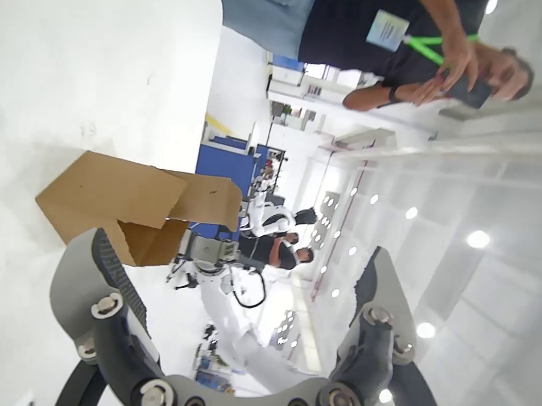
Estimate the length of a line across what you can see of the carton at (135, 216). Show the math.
Actual span: about 10.6 cm
Endpoints: (126, 264), (145, 165)
Span in pixels = sqrt((145 - 126)^2 + (264 - 165)^2) = 101 px
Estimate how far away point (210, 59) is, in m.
0.54
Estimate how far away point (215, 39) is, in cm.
53.2
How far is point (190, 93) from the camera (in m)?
0.49
